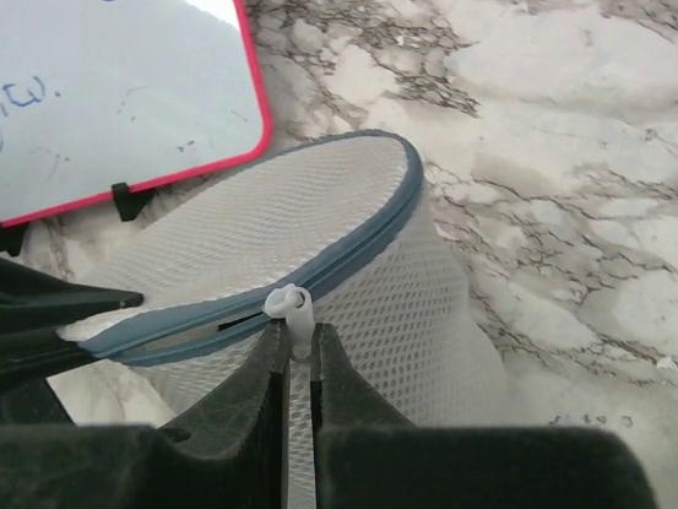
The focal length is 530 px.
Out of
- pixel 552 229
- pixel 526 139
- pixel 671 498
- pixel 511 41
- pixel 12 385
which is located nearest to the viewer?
pixel 12 385

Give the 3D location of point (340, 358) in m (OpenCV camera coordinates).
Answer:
(0.000, 0.022, 0.112)

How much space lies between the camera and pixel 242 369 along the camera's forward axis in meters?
0.106

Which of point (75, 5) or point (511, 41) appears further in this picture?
point (75, 5)

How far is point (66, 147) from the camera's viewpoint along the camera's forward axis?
1.415 feet

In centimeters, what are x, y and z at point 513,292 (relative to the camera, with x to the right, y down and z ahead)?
(10.5, 2.3, 32.2)

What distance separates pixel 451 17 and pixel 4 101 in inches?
14.54

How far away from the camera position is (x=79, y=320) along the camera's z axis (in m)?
0.170

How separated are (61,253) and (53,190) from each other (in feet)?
0.215

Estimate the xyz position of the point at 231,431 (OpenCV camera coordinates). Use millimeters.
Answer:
(-15, 25, 74)

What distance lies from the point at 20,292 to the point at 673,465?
1.018ft

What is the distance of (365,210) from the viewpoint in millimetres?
182

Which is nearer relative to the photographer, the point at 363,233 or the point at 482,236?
the point at 363,233

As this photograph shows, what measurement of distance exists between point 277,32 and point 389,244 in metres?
0.341

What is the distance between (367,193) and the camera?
0.639ft

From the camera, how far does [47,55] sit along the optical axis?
0.419m

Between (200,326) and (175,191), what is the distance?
12.29 inches

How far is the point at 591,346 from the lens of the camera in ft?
0.976

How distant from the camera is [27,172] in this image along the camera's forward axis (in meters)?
0.448

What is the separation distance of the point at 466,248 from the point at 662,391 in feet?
0.433

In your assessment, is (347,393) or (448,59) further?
(448,59)

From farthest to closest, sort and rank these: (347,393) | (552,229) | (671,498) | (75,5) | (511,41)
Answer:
(75,5), (511,41), (552,229), (671,498), (347,393)

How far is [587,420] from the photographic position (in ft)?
0.947
